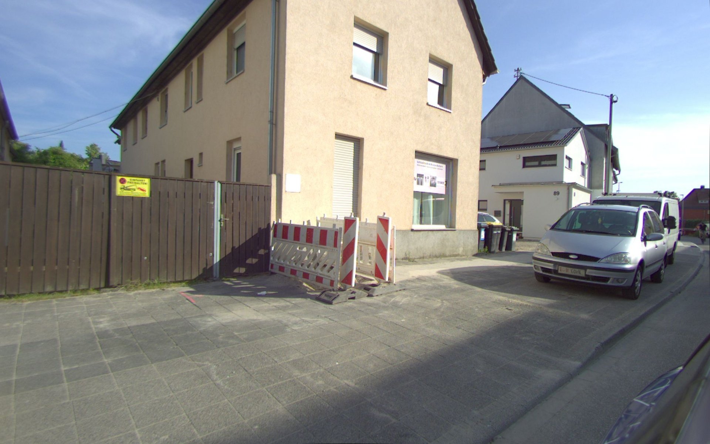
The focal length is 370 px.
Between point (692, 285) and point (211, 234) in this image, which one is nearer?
point (211, 234)

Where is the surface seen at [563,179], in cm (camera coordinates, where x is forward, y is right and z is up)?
(2125, 1232, 215)

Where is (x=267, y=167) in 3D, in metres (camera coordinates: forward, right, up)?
(7.71, -1.73, 1.03)

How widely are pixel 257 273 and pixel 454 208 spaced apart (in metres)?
6.72

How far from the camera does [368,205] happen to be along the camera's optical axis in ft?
29.4

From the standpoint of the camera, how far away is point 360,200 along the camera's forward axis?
8.91 meters

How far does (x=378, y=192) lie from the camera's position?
362 inches

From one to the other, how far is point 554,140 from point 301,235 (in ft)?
68.0

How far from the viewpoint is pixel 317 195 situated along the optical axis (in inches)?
315

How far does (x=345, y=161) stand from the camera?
28.3ft

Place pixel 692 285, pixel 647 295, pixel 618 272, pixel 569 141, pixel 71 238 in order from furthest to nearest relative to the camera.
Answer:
pixel 569 141, pixel 692 285, pixel 647 295, pixel 618 272, pixel 71 238

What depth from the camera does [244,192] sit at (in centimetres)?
693

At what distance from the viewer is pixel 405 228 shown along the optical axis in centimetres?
982

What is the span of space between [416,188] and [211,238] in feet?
19.5

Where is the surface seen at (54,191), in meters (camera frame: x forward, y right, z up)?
(5.14, -4.14, 0.36)

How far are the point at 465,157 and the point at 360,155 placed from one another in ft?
14.2

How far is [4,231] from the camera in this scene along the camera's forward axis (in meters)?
4.82

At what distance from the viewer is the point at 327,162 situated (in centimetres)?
815

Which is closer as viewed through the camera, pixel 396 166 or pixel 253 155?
pixel 253 155

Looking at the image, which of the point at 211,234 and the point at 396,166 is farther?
the point at 396,166

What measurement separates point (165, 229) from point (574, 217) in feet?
29.1

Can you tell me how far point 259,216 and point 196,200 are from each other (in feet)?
3.99

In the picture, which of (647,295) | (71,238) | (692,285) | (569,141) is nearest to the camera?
(71,238)
